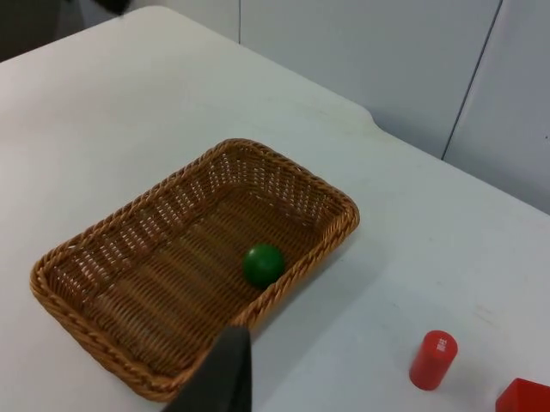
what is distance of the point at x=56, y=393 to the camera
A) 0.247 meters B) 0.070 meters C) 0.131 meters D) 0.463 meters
D) 0.463 meters
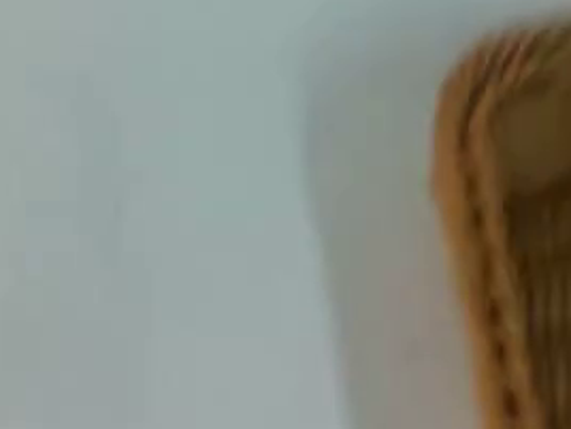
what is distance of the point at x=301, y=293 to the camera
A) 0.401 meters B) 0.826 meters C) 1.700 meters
A) 0.401 meters
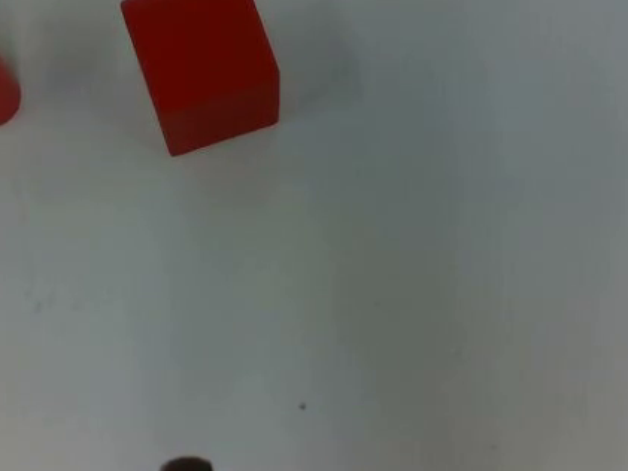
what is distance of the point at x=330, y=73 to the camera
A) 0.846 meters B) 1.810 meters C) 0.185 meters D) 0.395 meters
D) 0.395 meters
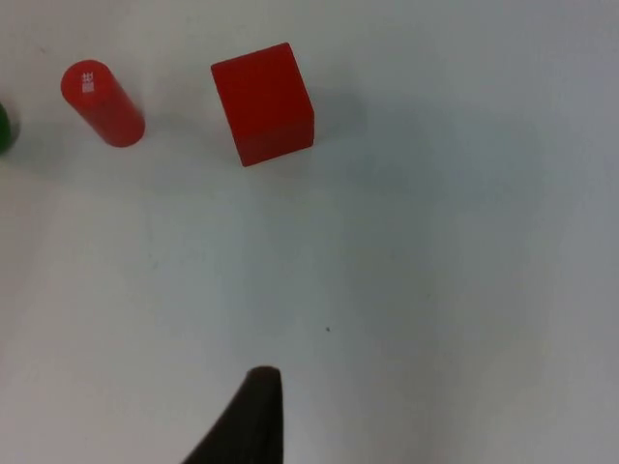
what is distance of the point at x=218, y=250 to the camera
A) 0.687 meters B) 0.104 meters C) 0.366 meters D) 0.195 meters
C) 0.366 meters
